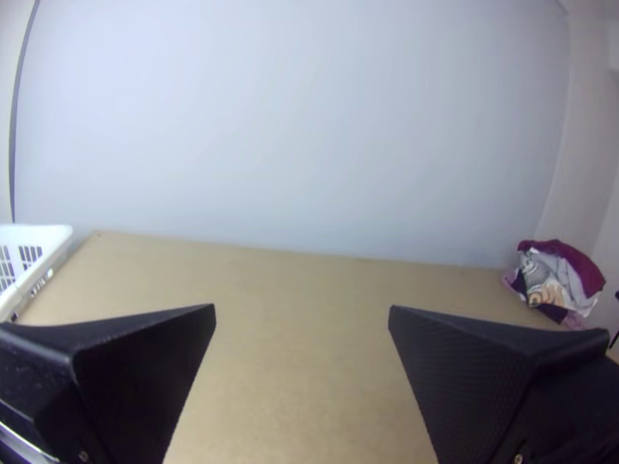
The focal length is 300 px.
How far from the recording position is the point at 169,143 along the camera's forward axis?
595 mm

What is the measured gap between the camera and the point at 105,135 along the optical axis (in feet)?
1.796

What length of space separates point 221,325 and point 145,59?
0.595 metres

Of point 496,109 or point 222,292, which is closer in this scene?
point 222,292

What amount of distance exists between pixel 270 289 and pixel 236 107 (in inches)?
15.94

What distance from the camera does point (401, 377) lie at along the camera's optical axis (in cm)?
32.9

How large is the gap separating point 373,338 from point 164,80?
2.164 feet

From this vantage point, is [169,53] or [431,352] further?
[169,53]

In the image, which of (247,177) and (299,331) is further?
(247,177)

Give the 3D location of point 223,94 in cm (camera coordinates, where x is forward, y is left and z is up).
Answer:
(58.9, 18.7, 30.5)

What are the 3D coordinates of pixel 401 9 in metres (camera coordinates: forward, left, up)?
(0.590, -0.247, 0.583)

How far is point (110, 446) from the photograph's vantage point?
4.0 cm

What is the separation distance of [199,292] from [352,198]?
46.1 centimetres

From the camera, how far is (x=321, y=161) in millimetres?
691

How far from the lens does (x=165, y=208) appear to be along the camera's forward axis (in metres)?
0.641

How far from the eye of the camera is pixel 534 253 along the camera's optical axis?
651mm

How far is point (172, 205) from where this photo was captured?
643 millimetres
